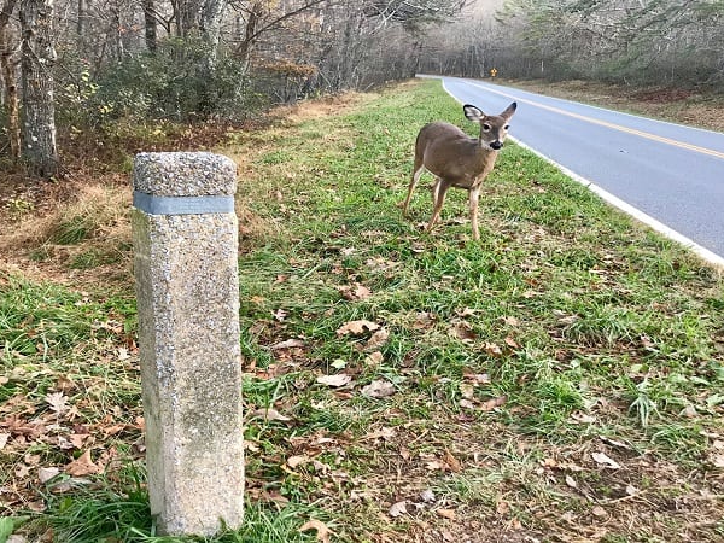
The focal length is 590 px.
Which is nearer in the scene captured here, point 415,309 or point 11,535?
point 11,535

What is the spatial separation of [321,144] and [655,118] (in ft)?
52.3

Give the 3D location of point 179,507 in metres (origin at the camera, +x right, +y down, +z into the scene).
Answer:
(-0.73, 0.94, 2.31)

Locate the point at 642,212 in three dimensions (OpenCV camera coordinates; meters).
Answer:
(3.62, -0.76, 7.81)

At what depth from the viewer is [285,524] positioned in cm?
259

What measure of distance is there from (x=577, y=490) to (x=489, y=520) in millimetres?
534

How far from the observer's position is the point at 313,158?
11627mm

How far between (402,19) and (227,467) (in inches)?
1494

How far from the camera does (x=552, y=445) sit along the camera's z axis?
331 cm

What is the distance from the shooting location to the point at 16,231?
280 inches

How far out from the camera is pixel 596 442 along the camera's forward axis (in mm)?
3356

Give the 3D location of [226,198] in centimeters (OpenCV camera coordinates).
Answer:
(-49, -26, 209)

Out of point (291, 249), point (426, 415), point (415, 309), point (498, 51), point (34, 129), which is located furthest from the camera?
point (498, 51)

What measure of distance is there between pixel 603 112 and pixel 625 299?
71.9ft

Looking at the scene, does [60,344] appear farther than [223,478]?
Yes

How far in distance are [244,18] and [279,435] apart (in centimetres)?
2087

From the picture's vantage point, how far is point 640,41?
1396 inches

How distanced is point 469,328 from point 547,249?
2.10 meters

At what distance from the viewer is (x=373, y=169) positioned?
33.5 ft

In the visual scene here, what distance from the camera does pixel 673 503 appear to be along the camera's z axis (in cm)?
293

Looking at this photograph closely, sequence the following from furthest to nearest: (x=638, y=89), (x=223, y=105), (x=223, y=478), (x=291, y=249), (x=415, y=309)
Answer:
(x=638, y=89), (x=223, y=105), (x=291, y=249), (x=415, y=309), (x=223, y=478)

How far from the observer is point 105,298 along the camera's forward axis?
510 cm

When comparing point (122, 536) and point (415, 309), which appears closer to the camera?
point (122, 536)
